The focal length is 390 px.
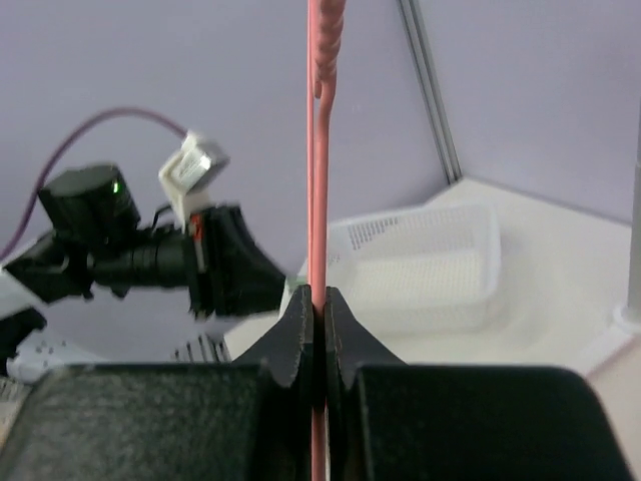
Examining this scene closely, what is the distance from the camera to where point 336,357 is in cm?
8.3

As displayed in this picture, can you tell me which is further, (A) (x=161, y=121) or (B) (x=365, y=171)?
(B) (x=365, y=171)

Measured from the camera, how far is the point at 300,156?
0.842 metres

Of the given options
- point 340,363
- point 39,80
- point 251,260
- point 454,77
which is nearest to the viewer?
point 340,363

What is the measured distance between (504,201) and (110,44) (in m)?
0.808

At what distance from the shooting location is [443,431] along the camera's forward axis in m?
0.030

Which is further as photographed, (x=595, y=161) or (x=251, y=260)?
(x=595, y=161)

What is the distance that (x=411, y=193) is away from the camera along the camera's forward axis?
100.2cm

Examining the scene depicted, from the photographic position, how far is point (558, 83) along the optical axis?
631 millimetres

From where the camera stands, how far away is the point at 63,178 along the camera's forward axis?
0.331 m

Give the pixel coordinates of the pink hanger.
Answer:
[318, 150]

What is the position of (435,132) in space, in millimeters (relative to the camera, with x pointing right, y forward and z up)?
(271, 956, 274)

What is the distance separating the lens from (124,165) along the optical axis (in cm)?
70.3

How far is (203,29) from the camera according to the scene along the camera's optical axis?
2.232 ft

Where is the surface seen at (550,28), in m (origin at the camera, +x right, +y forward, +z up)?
(0.346, 0.594, 0.331)

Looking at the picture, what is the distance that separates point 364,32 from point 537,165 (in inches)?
17.34

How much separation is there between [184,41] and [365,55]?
0.360 m

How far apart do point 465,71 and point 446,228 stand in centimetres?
32.9
